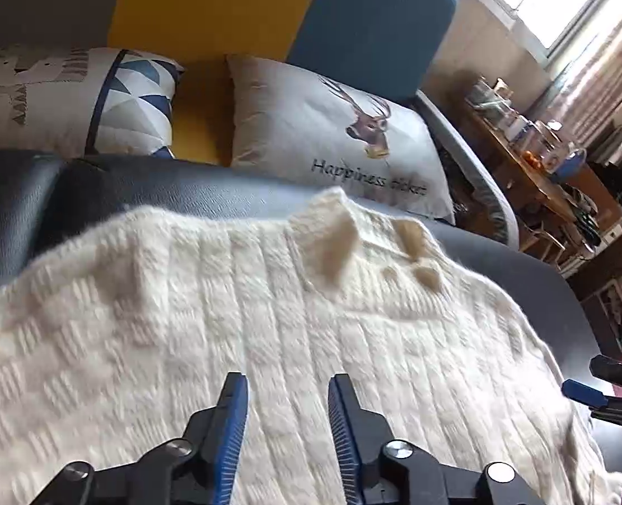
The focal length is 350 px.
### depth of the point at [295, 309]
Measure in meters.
About 0.189 m

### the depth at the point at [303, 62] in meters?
About 0.682 m

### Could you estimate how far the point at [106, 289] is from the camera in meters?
About 0.137 m

